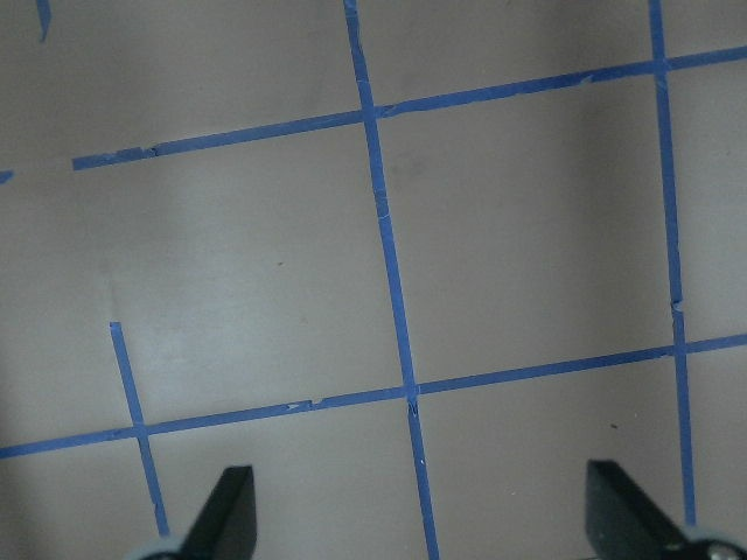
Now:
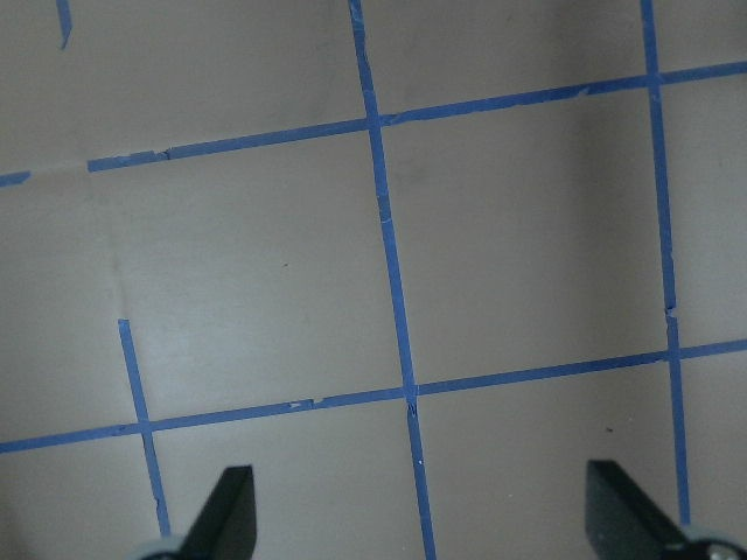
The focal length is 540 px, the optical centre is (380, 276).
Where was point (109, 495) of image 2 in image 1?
[106, 499]
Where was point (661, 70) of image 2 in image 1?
[668, 55]
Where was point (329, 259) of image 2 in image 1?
[325, 257]
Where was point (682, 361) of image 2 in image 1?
[688, 355]
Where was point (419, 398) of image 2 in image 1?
[420, 397]
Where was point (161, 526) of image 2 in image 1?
[160, 528]
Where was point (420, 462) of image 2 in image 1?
[422, 461]
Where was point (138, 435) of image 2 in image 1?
[134, 439]
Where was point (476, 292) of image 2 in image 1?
[477, 288]
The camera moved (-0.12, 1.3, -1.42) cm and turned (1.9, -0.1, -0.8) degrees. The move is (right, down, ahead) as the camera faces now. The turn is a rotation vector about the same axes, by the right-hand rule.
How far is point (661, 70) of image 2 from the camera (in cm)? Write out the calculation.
Same point in image 1: (668, 55)
Lens distortion: small
With the camera's turn undone = (668, 55) rotated by (-1.9, 0.1, 0.8) degrees = (668, 79)
Shift in y = 79 - 70 = 9 px, too small to triangulate
Estimated depth ≈ 45.3 cm
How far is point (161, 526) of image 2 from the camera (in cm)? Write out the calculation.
Same point in image 1: (160, 528)
Lens distortion: small
With the camera's turn undone = (160, 528) rotated by (-1.9, 0.1, 0.8) degrees = (154, 547)
Shift in y = 547 - 526 = 21 px
Pixels from centre = 547 - 276 = 271 px
Depth = (focal length * move down - pixels from centre * move ahead) / shift = (540 * 1.3 - 271 * (-1.42)) / 21 = (702 - (-384.82)) / 21 = 1086.82 / 21 = 51.8 cm
